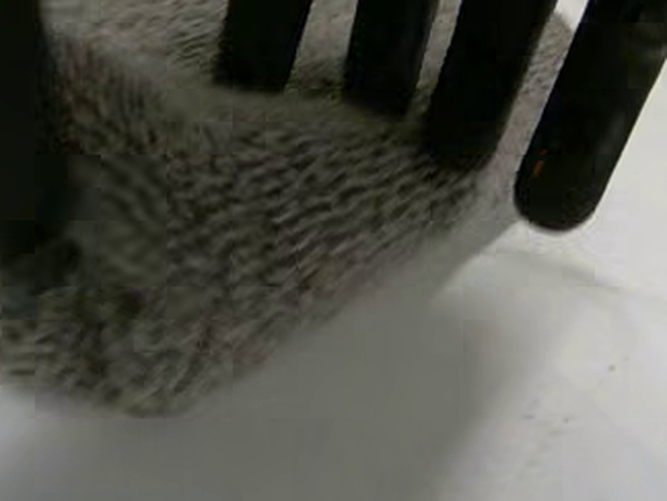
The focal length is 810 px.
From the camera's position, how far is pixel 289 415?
14.7 centimetres

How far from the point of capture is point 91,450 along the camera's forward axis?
0.127 meters

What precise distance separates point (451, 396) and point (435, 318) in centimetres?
2.3

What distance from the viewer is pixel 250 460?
0.448 ft

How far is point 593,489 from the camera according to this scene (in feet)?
0.542

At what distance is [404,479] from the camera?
147 mm

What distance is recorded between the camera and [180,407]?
0.456ft

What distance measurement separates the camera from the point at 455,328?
7.29 inches

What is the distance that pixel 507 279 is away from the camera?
20.9 centimetres

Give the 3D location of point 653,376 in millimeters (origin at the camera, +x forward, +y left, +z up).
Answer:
(203, -79, -31)

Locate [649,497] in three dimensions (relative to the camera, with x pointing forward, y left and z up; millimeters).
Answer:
(170, -65, -51)

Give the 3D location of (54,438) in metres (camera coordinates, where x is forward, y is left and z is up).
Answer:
(0.126, 0.044, -0.030)

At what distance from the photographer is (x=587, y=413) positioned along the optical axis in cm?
18.2
